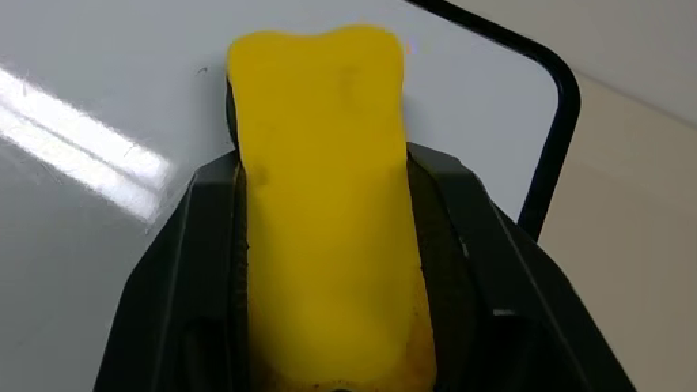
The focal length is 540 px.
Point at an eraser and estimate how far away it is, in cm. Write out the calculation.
Position in the image: (329, 200)
Opposite edges: (318, 34), (345, 390)
Span in pixels = sqrt((345 - 318)**2 + (390 - 34)**2) = 357 px
Physical span ~ 6.2 cm
Distance from the camera = focal length * physical span / span in pixels = 540 * 6.2 / 357 = 9.4 cm
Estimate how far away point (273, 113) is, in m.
0.10
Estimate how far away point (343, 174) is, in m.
0.09
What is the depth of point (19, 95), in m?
0.11
